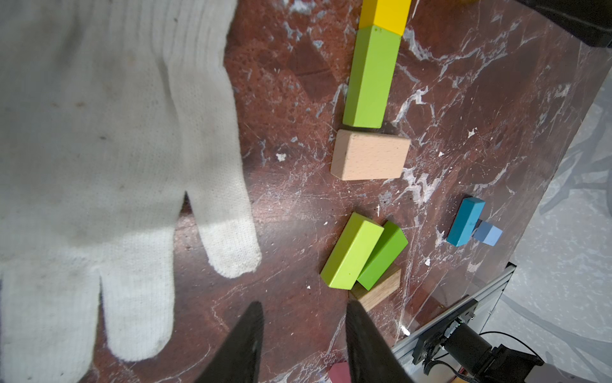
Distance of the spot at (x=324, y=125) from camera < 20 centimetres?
yep
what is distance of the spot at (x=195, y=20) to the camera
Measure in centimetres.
Close to 8.3 centimetres.
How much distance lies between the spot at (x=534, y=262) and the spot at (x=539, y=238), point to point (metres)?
The distance is about 0.060 metres.
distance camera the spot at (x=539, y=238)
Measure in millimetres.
Depth: 537 millimetres.
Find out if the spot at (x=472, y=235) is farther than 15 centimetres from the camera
yep
